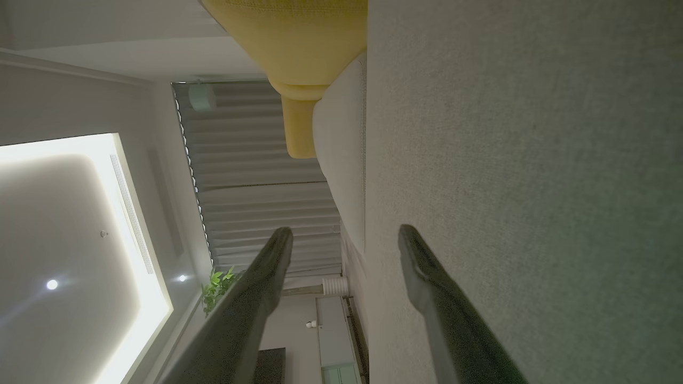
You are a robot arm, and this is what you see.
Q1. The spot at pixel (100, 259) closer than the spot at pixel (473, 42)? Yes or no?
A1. No

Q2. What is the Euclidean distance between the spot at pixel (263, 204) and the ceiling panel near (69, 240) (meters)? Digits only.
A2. 2.21

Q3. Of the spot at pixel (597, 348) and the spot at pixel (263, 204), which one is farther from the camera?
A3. spot at pixel (263, 204)

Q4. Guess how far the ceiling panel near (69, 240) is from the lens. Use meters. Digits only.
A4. 1.99

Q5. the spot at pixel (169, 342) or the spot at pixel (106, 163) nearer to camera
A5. spot at pixel (106, 163)

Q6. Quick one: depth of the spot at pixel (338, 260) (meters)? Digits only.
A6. 4.41

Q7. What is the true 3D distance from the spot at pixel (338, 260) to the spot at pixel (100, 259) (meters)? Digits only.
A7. 3.01

